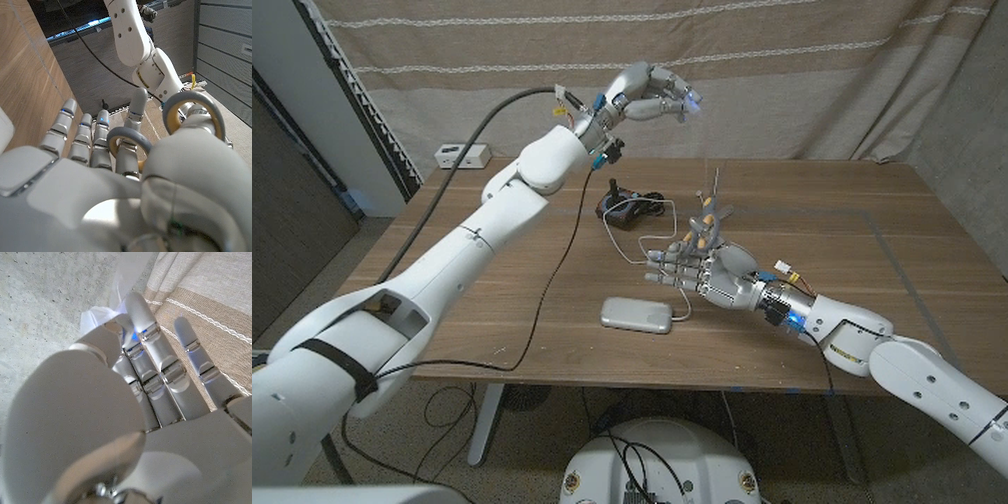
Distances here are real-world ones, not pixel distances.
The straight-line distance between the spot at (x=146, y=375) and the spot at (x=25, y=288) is 79 centimeters.
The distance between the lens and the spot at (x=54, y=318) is 81 centimeters.
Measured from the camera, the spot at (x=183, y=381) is 10 centimeters away.
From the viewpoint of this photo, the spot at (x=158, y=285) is 74 centimeters away.
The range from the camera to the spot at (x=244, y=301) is 39 centimeters.
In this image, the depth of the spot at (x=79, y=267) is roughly 71 centimeters.
